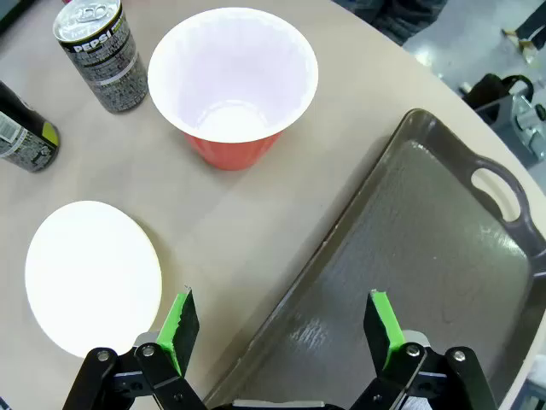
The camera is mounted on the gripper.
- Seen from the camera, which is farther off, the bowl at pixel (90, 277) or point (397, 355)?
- It would be the bowl at pixel (90, 277).
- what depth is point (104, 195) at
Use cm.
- Point (104, 195) sits about 24.1 cm away.
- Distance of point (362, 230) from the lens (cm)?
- Around 26.3 cm.
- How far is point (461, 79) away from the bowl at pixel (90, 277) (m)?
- Roughly 1.412 m in a straight line.
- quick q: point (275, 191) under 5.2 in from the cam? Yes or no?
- No
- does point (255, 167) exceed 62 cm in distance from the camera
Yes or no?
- No
